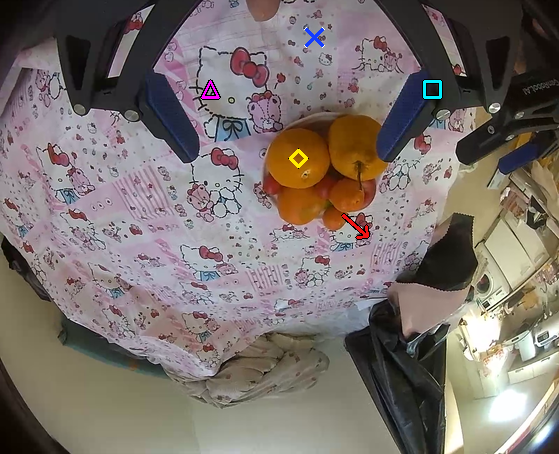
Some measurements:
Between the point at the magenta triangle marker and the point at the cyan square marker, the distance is 24.9 centimeters.
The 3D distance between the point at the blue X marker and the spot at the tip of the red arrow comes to 43.1 centimeters.
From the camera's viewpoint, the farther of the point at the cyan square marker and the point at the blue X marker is the point at the blue X marker.
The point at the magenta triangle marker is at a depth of 21.8 centimeters.
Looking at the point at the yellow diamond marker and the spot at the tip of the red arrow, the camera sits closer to the point at the yellow diamond marker.
